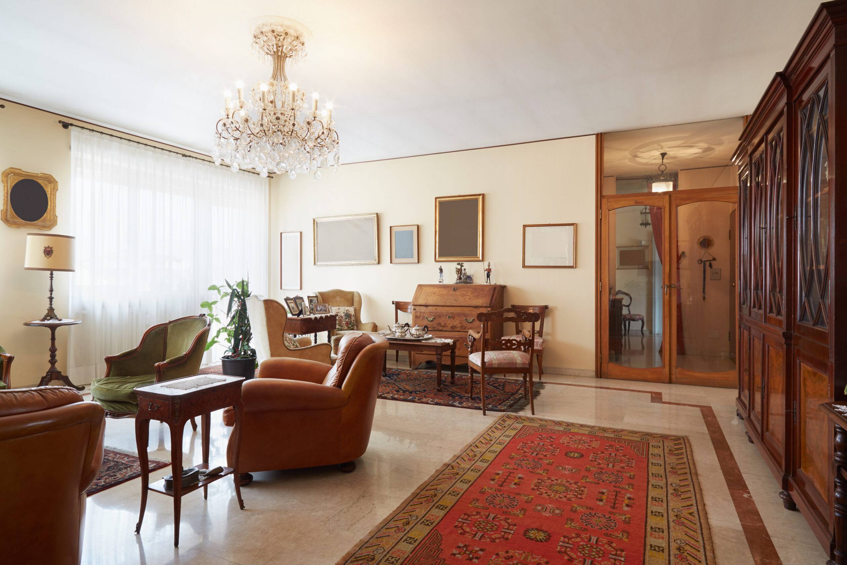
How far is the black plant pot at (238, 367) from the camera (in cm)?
532.4
